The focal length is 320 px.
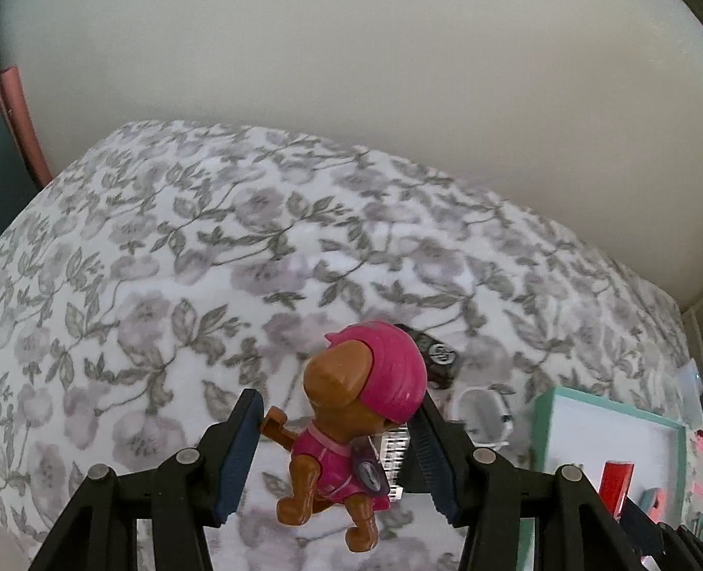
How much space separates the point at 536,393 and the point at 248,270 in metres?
0.300

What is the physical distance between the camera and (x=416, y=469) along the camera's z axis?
0.589 ft

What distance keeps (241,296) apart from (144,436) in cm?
15.5

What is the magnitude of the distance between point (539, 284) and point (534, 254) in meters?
0.052

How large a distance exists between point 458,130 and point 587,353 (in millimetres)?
356

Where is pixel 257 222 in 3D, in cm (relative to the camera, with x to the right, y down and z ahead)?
(-10.5, -7.3, 34.3)

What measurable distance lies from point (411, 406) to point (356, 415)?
17mm

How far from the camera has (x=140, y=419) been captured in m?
0.199

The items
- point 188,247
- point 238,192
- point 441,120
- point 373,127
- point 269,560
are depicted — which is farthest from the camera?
point 373,127

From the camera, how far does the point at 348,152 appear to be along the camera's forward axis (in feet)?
1.473

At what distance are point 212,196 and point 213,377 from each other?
24.4 centimetres

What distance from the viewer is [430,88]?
1.287ft

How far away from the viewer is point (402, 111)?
1.408 feet

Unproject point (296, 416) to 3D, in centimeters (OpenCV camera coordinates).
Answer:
(-4.2, 10.0, 22.3)

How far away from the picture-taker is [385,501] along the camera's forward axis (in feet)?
0.314

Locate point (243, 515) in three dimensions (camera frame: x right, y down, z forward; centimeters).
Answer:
(-7.5, 16.3, 17.1)

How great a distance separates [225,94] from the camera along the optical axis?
476 millimetres

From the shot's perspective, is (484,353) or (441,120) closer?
(484,353)

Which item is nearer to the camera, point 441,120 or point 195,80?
point 441,120

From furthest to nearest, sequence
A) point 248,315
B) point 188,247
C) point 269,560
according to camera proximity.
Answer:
point 188,247
point 248,315
point 269,560

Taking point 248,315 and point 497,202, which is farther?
point 497,202

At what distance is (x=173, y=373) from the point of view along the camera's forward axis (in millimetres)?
228

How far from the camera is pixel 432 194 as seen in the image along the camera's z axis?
1.336 feet
